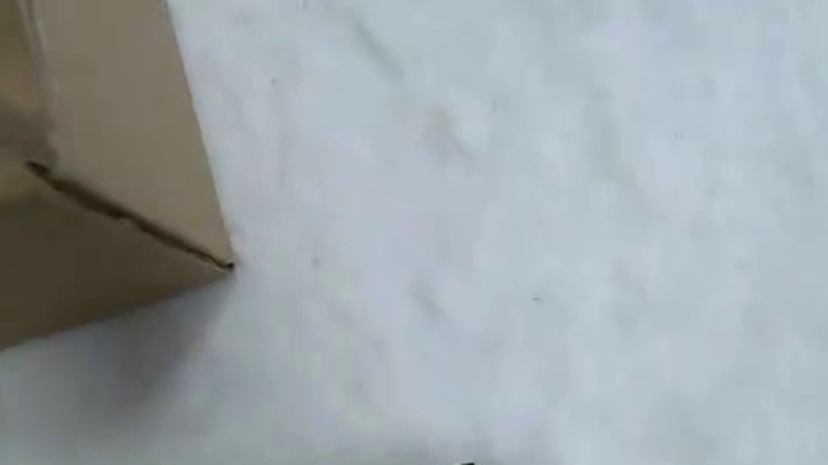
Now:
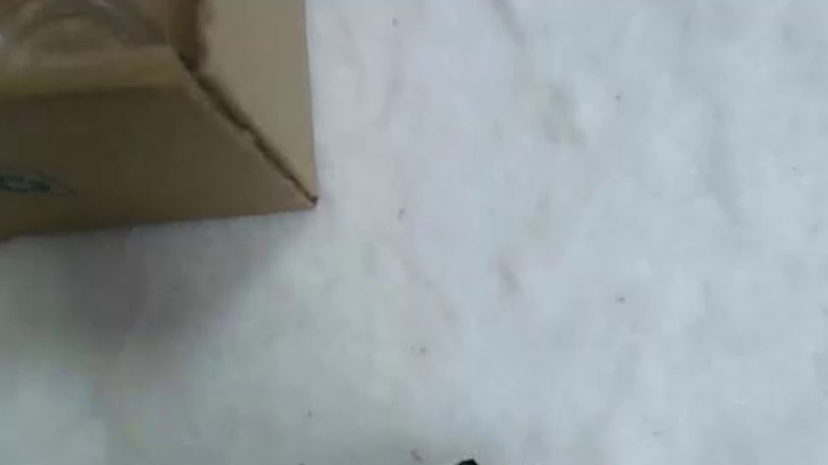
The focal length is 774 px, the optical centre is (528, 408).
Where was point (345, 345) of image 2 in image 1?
[285, 397]
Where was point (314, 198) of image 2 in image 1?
[229, 265]
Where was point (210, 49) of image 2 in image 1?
[58, 153]
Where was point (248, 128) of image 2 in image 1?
[125, 215]
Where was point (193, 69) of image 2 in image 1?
[46, 175]
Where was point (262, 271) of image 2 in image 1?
[196, 343]
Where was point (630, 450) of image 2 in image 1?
[575, 443]
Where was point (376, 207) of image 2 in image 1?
[290, 260]
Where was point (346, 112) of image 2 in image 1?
[246, 177]
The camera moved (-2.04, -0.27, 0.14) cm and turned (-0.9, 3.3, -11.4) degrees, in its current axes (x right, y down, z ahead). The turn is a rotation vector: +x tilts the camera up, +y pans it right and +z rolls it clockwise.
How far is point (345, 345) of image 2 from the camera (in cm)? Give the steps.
Same point in image 1: (285, 397)
Lens distortion: small
Without the rotation = (285, 397) rotated by (0.9, -3.3, 11.4) degrees = (244, 331)
Disparity in x = 244 - 345 = -101 px
Pixels from centre = 244 - 528 = -284 px
Depth = (focal length × move right - pixels from centre × move ahead) / disparity = (774 × (-2.04) - (-284) × 0.14) / (-101) = (-1578.96 - (-39.76)) / (-101) = -1539.2 / (-101) = 15.2 cm
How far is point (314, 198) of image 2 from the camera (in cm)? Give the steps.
Same point in image 1: (229, 265)
Lens distortion: small
Without the rotation = (229, 265) rotated by (0.9, -3.3, 11.4) degrees = (212, 187)
Disparity in x = 212 - 314 = -102 px
Pixels from centre = 212 - 528 = -316 px
Depth = (focal length × move right - pixels from centre × move ahead) / disparity = (774 × (-2.04) - (-316) × 0.14) / (-102) = (-1578.96 - (-44.24)) / (-102) = -1534.72 / (-102) = 15.0 cm
